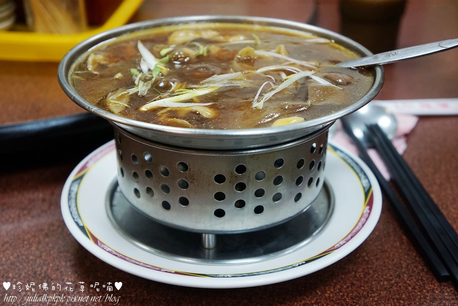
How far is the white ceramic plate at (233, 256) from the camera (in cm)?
53.4
